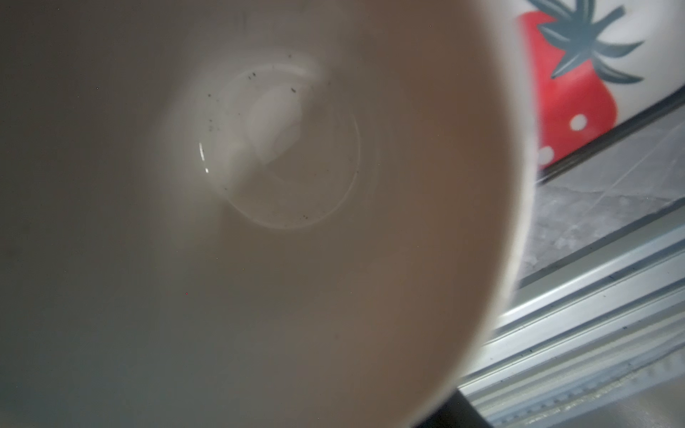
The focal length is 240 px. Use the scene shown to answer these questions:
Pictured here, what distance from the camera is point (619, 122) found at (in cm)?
9.8

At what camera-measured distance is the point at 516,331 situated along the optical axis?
164 millimetres

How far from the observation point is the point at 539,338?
165 mm

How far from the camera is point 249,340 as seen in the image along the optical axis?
0.062 metres

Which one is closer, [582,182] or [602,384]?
[582,182]

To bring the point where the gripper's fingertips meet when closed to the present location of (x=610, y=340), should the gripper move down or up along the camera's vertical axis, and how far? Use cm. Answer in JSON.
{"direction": "down", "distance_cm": 3.3}

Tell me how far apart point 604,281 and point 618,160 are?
7.9 cm

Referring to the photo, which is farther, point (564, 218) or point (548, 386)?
point (548, 386)

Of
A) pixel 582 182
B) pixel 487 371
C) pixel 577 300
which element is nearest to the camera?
pixel 582 182

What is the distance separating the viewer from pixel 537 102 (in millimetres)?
103

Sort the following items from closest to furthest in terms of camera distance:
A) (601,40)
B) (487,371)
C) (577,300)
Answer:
(601,40) → (577,300) → (487,371)

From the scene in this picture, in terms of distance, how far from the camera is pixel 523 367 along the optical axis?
6.92 inches

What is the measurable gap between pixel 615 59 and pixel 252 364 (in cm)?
16.7

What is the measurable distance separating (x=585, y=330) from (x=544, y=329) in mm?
30

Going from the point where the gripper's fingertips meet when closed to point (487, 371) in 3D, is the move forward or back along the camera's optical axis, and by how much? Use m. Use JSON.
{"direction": "forward", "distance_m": 0.083}

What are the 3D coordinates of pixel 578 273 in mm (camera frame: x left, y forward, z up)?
(-151, 149, -37)

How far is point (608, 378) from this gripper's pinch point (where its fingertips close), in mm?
231

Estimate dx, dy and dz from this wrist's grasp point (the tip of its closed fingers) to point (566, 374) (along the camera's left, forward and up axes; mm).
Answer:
(-172, 83, -63)

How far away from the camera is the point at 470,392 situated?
18.5 cm

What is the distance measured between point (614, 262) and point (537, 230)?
62 millimetres

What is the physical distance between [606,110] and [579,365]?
17.5cm

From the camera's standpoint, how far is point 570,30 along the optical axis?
94 millimetres

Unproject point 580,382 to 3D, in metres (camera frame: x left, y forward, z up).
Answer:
(-0.185, 0.180, -0.121)

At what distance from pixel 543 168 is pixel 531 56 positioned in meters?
0.043

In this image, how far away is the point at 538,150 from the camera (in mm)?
105

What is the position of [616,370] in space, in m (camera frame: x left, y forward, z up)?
(-0.206, 0.175, -0.109)
